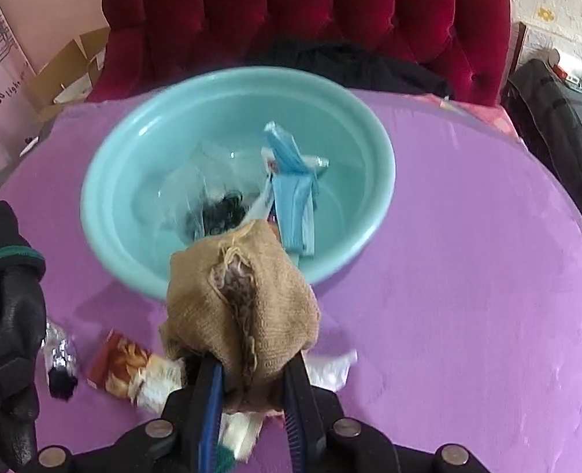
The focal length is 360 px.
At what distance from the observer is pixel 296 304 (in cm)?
11.6

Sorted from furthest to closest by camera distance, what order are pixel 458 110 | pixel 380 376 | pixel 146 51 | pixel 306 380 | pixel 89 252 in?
pixel 146 51 > pixel 458 110 > pixel 89 252 > pixel 380 376 > pixel 306 380

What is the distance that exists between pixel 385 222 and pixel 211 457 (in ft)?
1.002

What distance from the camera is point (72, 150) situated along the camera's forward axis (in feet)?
1.433

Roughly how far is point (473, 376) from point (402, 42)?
0.923 meters

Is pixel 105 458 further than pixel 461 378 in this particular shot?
No

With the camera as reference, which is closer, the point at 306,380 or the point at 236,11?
the point at 306,380

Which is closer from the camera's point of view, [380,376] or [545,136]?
[380,376]

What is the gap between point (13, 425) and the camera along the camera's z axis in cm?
10.9

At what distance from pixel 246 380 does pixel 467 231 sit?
0.997 feet

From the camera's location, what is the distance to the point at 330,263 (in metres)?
0.224

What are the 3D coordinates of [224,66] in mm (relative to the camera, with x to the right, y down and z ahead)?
(-188, -519, 980)

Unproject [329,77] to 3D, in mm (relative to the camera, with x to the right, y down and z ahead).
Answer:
(93, -363, 755)

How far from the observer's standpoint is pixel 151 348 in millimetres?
290

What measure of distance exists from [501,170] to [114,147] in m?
0.432

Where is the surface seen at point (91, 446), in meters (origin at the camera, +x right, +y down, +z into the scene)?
(-0.174, 0.184, 0.237)

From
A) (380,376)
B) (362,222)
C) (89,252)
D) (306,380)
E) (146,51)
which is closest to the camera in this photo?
(306,380)

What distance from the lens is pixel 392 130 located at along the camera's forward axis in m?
0.424

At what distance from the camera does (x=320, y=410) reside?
0.278 feet

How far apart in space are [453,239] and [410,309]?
0.091m

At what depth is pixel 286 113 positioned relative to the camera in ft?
1.209

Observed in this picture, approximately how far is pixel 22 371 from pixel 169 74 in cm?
108.3

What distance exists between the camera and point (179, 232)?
353 millimetres
